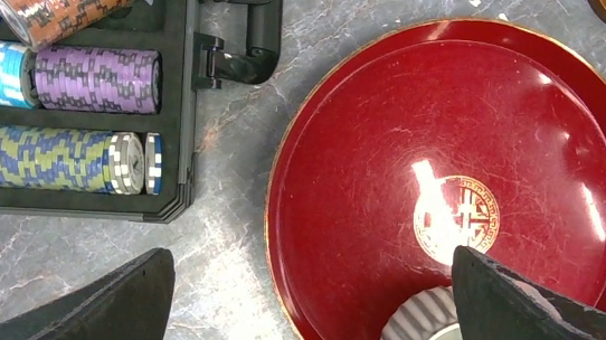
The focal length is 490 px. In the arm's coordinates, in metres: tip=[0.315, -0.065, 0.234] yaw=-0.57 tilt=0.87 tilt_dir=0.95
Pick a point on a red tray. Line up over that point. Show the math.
Red tray: pixel (372, 128)
Going straight down, the gripper lands at: (293, 216)
Error right in the image: about 0.061 m
Error up in the image: about 0.066 m
Image right, in the arm's axes = (cos(yaw), sin(yaw)) = (cos(-0.57), sin(-0.57)) = (0.842, -0.540)
Image up, in the arm's axes = (-sin(yaw), cos(yaw)) = (0.540, 0.842)
Move = error right * image right + error up * image up = 0.061 * (0.842, -0.540) + 0.066 * (0.540, 0.842) = (0.087, 0.023) m
New position = tip + move = (0.315, -0.065) + (0.087, 0.023) = (0.402, -0.042) m
Distance to move = sqrt(0.087^2 + 0.023^2) = 0.090 m
Lined up already (within 0.02 m)? 0.090 >= 0.02, so no
